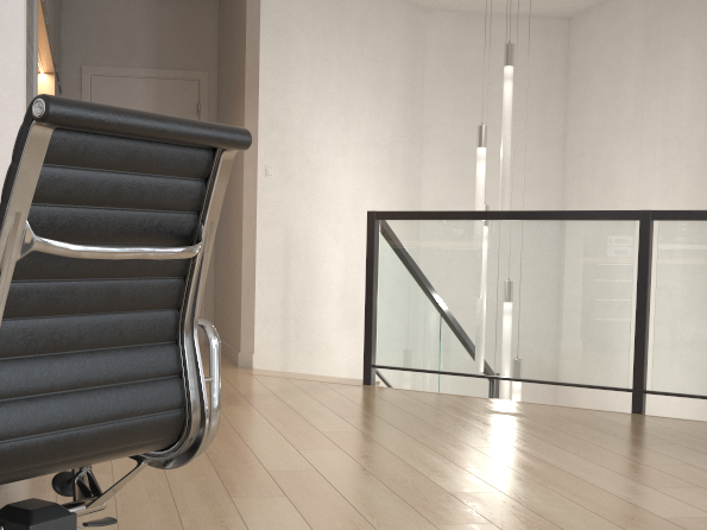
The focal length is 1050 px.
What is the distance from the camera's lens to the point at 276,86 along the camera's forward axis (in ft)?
22.5

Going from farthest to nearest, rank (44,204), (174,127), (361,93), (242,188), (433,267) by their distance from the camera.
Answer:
(361,93) > (242,188) > (433,267) > (174,127) > (44,204)

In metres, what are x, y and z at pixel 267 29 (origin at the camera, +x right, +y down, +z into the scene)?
(-0.55, -1.50, 6.77)

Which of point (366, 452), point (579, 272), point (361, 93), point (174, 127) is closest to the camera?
point (174, 127)

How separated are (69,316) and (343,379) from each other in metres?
4.76

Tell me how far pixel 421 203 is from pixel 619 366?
139 inches

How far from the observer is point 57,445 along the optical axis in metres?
1.57

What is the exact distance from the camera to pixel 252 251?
6730 millimetres

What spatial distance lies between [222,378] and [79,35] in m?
3.27

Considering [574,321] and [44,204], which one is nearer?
[44,204]

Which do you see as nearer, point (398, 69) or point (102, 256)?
point (102, 256)

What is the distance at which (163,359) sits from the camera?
1784 mm

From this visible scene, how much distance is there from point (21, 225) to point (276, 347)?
5.54 meters

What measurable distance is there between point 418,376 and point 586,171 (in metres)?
2.79

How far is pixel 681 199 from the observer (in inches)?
284

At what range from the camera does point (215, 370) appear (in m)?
1.86

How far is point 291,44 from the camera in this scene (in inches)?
276

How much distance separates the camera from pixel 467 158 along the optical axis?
8.74m

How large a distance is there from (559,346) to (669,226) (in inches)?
32.0

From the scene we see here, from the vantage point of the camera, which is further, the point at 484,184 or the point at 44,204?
the point at 484,184

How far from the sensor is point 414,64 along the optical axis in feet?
27.8

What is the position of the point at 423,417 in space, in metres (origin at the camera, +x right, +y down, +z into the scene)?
(0.33, 0.72, 4.97)

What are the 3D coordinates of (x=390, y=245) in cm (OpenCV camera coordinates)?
(21, -11, 602)
